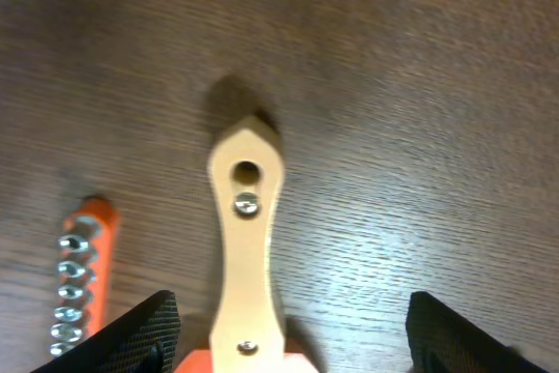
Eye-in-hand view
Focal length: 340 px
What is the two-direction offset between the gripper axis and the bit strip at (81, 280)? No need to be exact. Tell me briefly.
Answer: Move 9 cm left and 2 cm down.
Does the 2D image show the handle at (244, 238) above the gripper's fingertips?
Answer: Yes.
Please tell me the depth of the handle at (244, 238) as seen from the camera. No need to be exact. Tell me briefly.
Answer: About 13 cm.
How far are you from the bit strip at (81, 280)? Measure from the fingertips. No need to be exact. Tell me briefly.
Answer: I estimate 9 cm.
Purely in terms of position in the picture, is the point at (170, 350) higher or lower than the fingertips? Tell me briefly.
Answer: In the picture, the point at (170, 350) appears lower than the fingertips.
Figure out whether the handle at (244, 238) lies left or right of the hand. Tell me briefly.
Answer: I'd say left.
